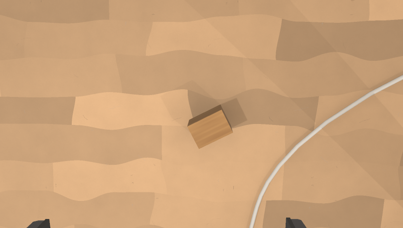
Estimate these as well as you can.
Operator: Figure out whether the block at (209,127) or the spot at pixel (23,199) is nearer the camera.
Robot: That would be the block at (209,127).
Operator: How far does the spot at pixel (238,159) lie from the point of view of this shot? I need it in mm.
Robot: The spot at pixel (238,159) sits about 365 millimetres away.
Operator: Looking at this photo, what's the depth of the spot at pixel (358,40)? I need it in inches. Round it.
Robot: 13 inches.
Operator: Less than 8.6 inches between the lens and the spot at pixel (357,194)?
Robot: no
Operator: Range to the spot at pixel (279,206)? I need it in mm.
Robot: 374 millimetres from the camera.
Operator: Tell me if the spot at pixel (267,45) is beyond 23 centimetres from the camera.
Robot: yes
